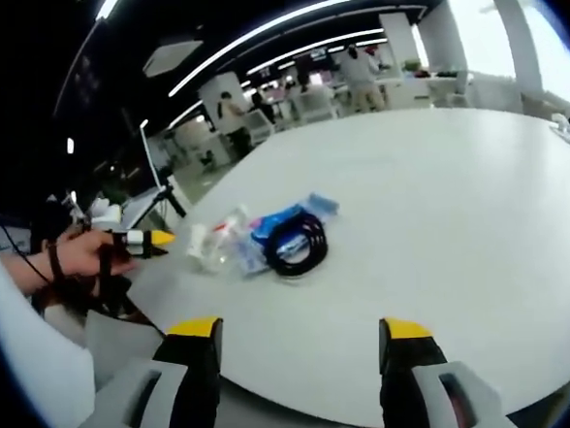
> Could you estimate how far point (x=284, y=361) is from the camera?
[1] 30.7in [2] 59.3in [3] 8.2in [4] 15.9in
3
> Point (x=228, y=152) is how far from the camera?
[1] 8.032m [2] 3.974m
2
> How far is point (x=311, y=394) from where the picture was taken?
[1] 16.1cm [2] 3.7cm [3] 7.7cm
1
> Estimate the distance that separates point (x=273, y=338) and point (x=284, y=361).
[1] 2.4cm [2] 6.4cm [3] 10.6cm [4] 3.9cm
4
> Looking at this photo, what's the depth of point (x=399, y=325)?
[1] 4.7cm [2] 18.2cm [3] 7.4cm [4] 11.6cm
3
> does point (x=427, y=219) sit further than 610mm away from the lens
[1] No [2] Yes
1
